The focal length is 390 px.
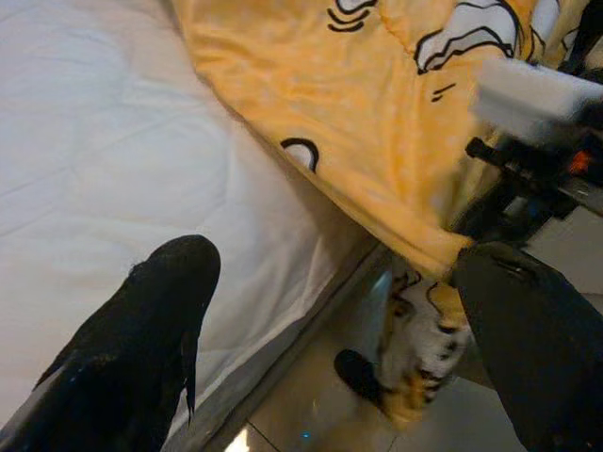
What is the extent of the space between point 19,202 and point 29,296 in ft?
0.234

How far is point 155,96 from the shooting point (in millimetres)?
333

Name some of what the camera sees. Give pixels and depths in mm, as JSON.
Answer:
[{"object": "floor", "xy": [311, 414], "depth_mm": 843}]

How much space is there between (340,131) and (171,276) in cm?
25.9

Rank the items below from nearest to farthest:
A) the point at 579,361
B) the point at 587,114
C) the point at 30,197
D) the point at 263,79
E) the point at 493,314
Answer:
the point at 579,361 < the point at 493,314 < the point at 587,114 < the point at 30,197 < the point at 263,79

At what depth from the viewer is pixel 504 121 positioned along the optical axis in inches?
6.79

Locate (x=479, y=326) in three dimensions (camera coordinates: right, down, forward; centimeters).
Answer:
(4.0, 2.2, 8.8)

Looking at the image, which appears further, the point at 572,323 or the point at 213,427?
the point at 213,427

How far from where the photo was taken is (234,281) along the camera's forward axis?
295 millimetres

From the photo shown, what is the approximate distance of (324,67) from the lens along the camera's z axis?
0.360 m

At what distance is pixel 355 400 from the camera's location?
0.855 metres

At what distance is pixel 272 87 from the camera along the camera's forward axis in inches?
13.26

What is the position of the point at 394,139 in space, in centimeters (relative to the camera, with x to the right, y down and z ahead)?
(7.8, -7.9, 33.2)

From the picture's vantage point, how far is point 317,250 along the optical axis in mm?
351

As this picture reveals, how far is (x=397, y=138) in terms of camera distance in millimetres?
332

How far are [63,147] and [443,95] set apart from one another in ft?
1.040

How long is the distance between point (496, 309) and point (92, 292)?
25.2 cm

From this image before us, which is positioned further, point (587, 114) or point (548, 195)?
point (548, 195)
